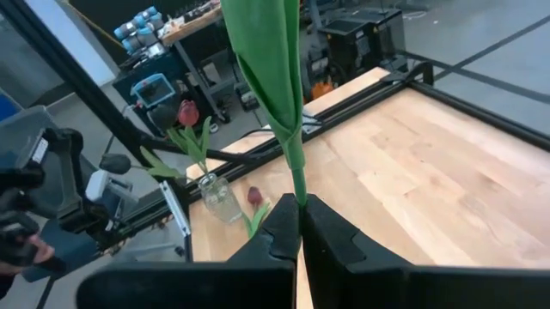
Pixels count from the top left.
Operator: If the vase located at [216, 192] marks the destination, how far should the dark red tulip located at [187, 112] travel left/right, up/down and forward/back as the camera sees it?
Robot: 1 centimeter to the right / 16 centimeters down / 17 centimeters forward
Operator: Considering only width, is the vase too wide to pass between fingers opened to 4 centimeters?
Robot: Yes
